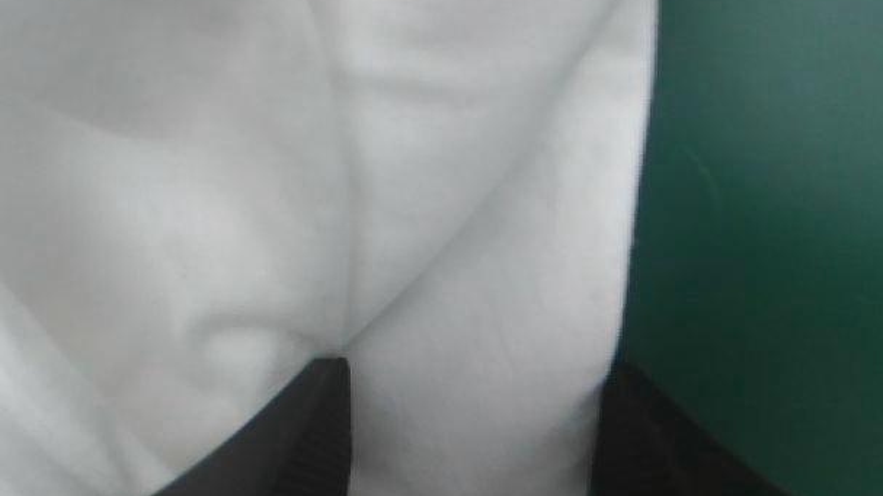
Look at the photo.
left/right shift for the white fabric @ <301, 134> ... Left 2.6 centimeters.
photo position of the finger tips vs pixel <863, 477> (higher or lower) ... Higher.
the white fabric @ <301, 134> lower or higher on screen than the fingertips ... Higher.
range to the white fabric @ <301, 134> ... 11.0 centimeters.
